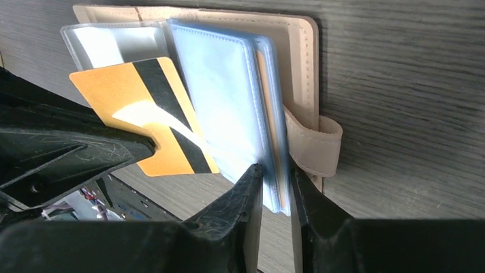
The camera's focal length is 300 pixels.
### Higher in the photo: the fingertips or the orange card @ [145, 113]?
the orange card @ [145, 113]

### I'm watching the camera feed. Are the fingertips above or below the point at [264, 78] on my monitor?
below

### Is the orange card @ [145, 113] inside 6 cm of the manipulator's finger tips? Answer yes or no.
no

